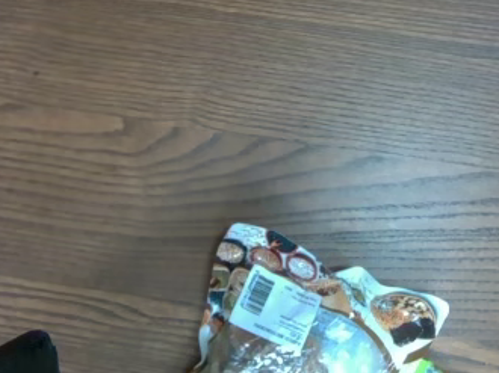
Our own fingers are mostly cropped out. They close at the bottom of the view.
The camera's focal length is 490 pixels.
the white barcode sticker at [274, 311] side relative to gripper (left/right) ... left
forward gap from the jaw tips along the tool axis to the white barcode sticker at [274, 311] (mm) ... 169
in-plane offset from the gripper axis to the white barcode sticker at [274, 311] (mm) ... 22 left, 132 down
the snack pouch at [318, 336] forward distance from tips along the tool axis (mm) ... 161
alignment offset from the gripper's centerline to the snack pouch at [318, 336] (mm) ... 5 right, 144 down
